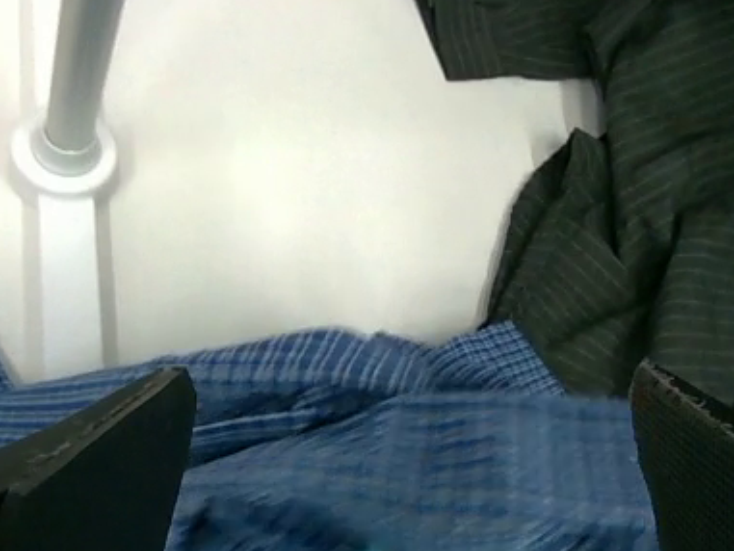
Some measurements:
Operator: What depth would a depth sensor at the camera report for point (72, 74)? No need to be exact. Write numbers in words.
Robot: thirty-four centimetres
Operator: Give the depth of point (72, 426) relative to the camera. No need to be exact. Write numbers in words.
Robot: eleven centimetres
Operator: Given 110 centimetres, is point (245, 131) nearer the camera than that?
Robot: yes
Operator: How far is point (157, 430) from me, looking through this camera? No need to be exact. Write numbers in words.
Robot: thirteen centimetres
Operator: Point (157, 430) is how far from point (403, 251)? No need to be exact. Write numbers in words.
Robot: thirty-nine centimetres
